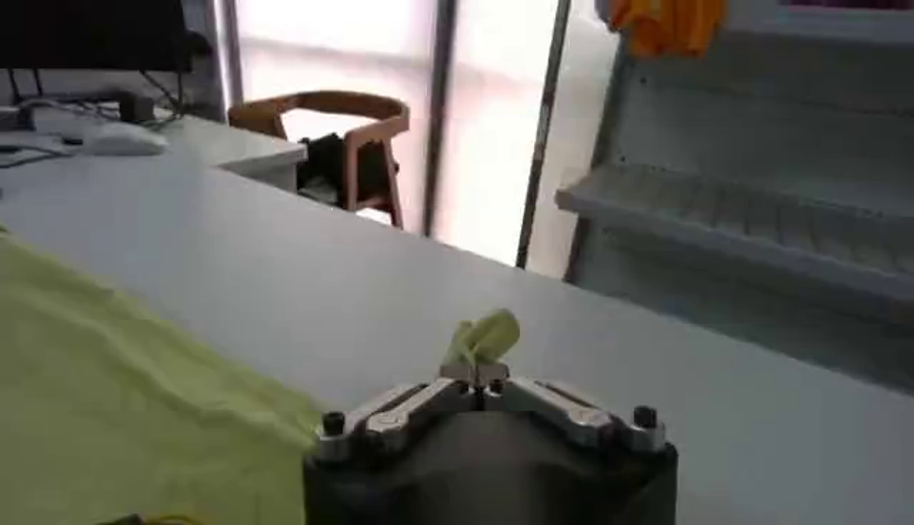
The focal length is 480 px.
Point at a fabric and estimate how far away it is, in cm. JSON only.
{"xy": [671, 26], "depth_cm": 78.1}
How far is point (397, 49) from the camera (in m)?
1.801
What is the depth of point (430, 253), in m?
0.500
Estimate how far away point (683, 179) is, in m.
1.149
